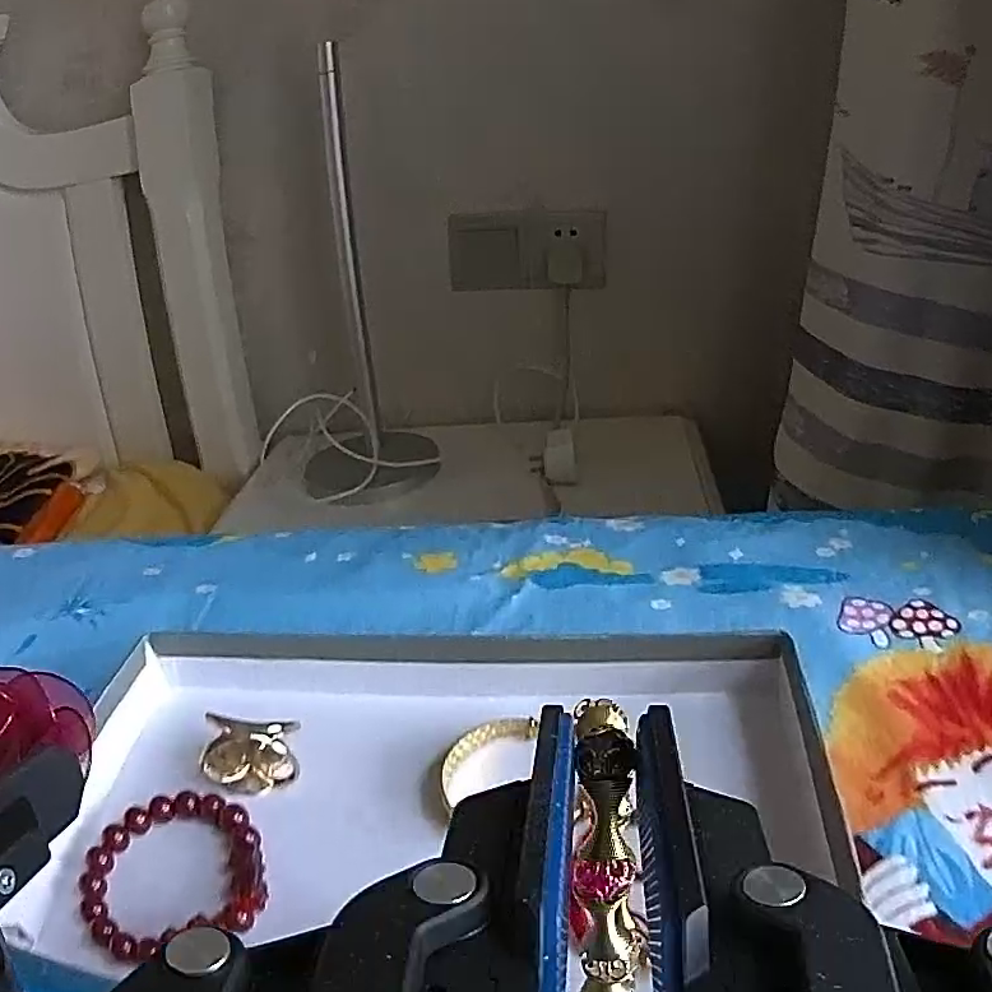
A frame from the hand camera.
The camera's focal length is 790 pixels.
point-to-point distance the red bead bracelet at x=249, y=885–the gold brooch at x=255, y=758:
6 centimeters
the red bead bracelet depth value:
23 centimeters
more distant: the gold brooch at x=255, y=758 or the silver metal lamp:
The silver metal lamp
